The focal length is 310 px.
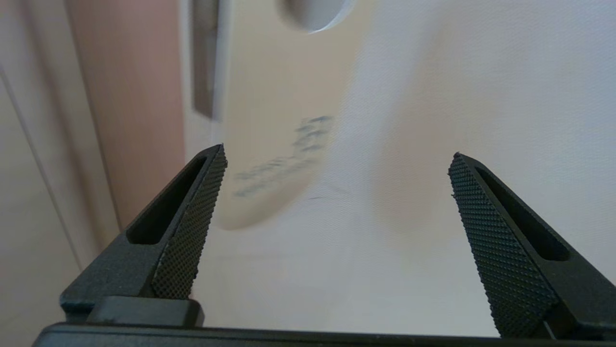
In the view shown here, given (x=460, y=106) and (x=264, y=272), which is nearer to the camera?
(x=460, y=106)

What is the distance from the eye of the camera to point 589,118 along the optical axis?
14.7 centimetres

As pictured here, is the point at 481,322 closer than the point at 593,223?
No

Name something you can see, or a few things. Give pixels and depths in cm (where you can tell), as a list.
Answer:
- pale door (481, 97): 16.7 cm
- sign (275, 144)

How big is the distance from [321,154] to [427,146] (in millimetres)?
83

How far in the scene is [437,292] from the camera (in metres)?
0.235

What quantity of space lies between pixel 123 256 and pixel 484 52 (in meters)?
0.179

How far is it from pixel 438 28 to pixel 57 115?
0.580 meters

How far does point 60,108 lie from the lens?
49.5 cm

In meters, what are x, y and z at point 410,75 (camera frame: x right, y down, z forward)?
(0.060, -0.059, 0.183)

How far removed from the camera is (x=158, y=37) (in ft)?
1.206

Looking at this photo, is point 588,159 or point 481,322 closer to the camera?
point 588,159

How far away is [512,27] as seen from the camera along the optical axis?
0.487 feet

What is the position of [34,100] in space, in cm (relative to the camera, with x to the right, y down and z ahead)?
(-40.4, -11.1, 45.0)

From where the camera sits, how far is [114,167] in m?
0.602

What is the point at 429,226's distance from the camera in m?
0.216

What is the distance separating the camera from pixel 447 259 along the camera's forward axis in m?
0.219

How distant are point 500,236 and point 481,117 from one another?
0.106 meters
